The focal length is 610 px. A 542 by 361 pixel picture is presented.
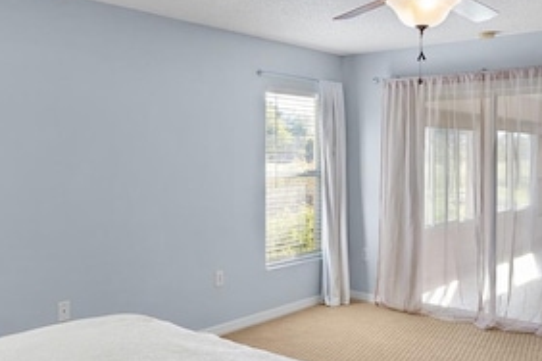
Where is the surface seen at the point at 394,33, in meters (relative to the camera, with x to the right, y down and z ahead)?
(1.00, -1.18, 4.77)

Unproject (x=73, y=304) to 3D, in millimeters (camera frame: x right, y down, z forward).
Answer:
(-1219, 771, 3889)

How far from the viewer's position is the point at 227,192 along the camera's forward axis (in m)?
4.83

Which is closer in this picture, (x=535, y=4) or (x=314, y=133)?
(x=535, y=4)

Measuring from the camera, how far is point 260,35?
4930mm

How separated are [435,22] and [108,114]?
7.52 ft

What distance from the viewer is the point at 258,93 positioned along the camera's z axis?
16.6 feet

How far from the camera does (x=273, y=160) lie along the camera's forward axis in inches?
206

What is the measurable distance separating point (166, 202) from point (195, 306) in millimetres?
835

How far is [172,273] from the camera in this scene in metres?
4.44

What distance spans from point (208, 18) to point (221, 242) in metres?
1.71

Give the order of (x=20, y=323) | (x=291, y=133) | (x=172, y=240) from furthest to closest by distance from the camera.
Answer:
(x=291, y=133)
(x=172, y=240)
(x=20, y=323)

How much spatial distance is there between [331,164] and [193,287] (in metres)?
1.78

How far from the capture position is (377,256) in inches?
224

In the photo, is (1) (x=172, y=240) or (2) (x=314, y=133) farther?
(2) (x=314, y=133)

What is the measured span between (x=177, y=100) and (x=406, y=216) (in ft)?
7.50

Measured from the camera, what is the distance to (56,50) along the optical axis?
3.76 metres

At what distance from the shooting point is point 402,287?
542cm

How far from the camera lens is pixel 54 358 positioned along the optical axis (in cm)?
215

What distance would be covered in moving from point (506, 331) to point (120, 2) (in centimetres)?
379

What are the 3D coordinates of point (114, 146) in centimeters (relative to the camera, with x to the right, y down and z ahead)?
(-102, -22, 407)

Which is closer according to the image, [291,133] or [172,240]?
[172,240]

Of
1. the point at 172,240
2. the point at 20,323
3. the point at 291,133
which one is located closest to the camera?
the point at 20,323
